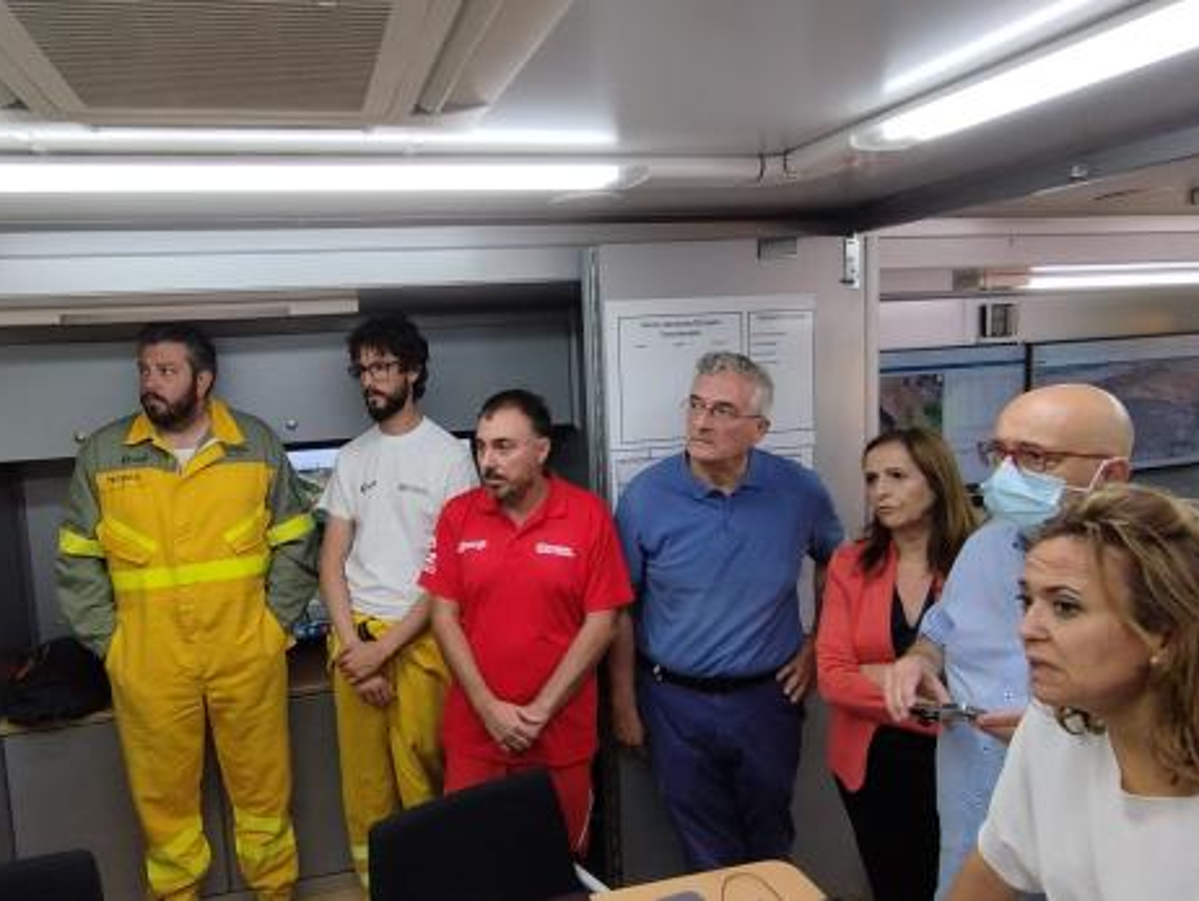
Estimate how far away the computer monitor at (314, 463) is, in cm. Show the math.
Edges: (287, 452), (340, 452)
Real size ≈ 18.5 cm
Apparent size = 340 - 287 = 53 px
Focal length ≈ 880 px
Distance from the camera = focal length × real size / apparent size = 880 × 18.5 / 53 = 307.2 cm
